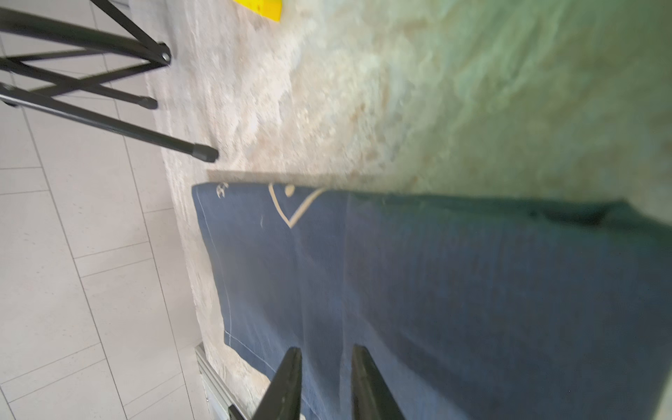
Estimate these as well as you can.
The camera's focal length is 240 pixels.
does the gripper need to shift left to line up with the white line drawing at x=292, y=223 Yes
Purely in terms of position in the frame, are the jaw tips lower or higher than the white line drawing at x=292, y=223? Lower
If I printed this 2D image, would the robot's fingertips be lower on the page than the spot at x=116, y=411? No
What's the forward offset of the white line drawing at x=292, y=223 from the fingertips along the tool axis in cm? 10.6
